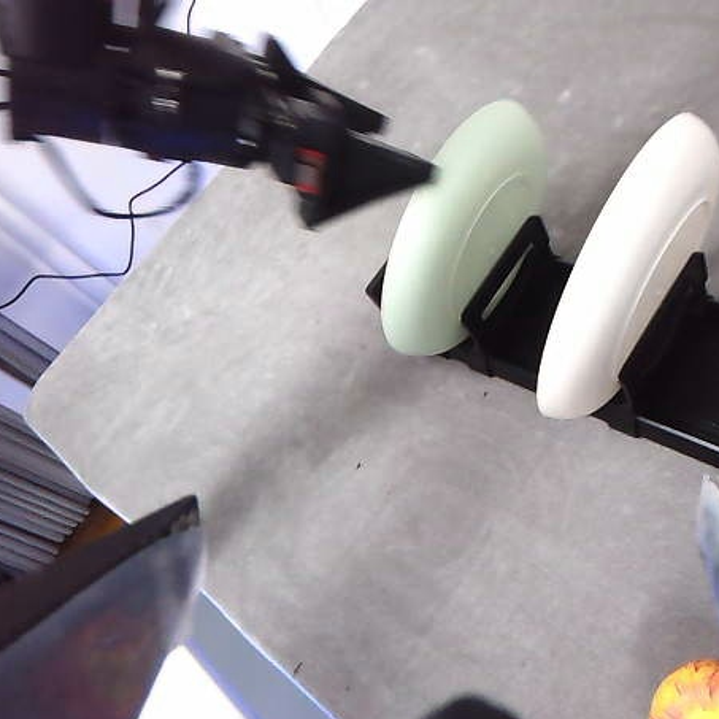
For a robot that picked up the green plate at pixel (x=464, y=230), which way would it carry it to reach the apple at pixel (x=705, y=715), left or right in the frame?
right
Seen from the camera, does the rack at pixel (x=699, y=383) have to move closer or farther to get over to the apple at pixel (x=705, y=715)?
closer
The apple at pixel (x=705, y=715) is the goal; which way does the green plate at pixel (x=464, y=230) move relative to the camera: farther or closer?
closer
